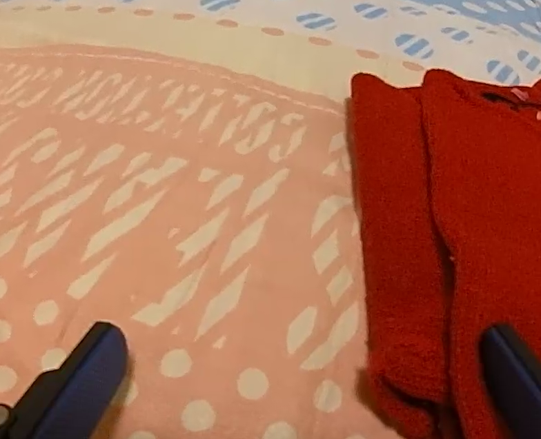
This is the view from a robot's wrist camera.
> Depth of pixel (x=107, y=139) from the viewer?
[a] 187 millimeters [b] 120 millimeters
[a]
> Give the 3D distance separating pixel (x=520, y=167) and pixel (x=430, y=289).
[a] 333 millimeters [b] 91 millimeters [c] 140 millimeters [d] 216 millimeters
[b]
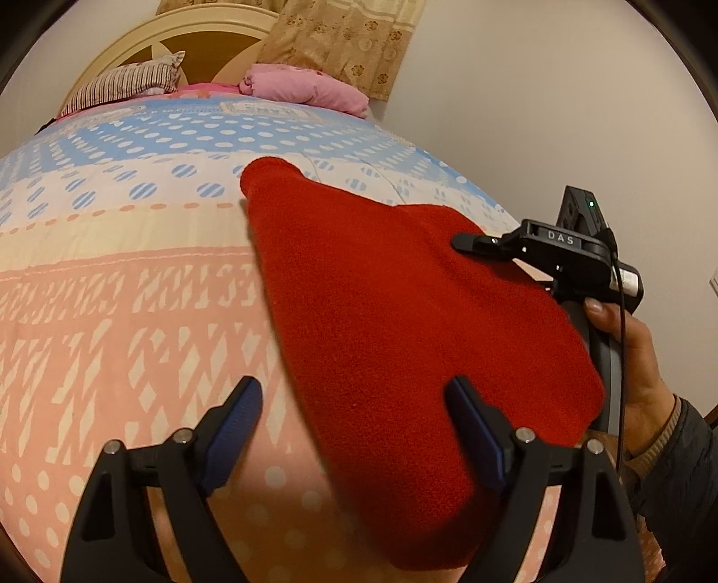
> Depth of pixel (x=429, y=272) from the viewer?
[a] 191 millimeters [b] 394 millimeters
[a]
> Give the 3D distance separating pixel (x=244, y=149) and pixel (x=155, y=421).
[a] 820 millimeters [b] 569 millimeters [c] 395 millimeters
[c]
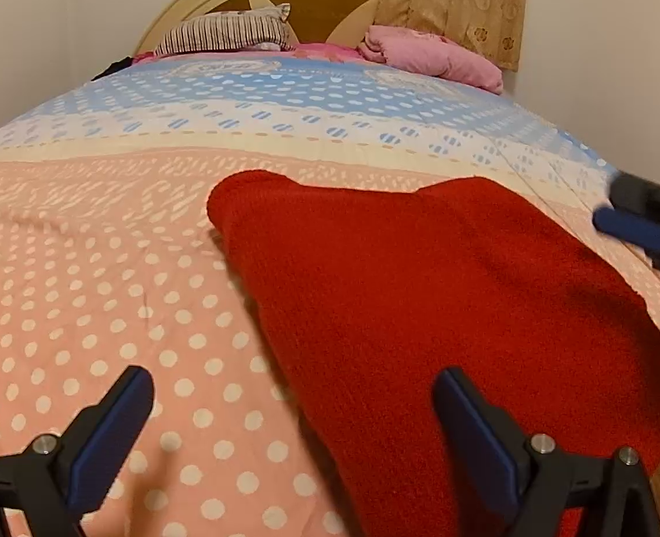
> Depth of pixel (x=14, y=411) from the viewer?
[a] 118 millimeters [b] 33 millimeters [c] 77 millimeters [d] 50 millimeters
[a]
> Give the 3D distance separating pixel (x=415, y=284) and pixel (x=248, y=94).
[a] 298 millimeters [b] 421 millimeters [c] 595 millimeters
[c]
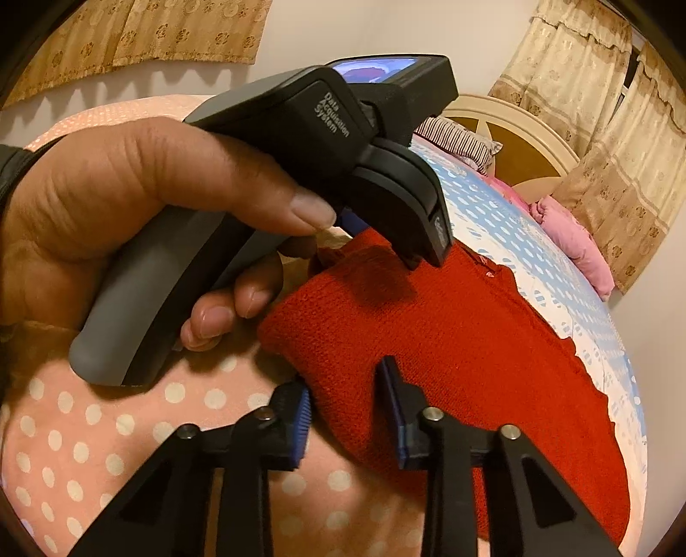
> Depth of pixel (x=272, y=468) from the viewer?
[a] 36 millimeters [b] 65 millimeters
[b]
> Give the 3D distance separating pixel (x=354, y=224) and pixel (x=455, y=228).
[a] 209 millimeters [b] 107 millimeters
[a]
